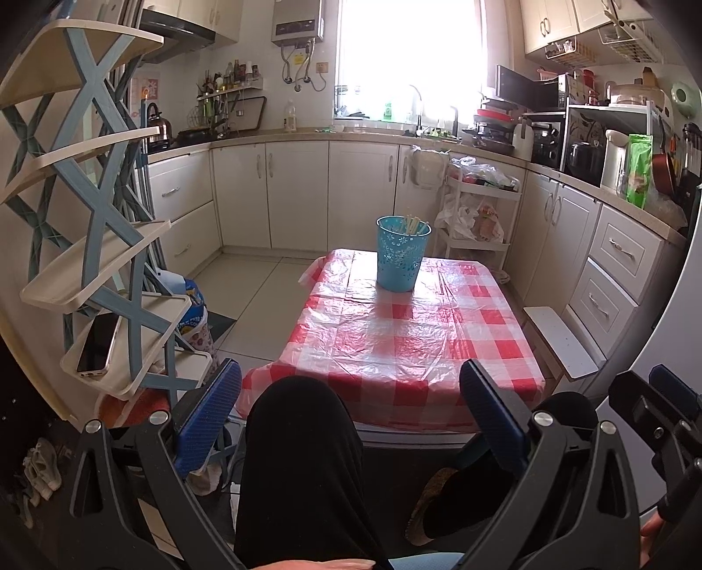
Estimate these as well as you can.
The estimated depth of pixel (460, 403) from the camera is 16.0 inches.
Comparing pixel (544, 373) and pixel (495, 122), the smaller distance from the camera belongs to pixel (544, 373).
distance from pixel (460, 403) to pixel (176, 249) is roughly 56.8 inches
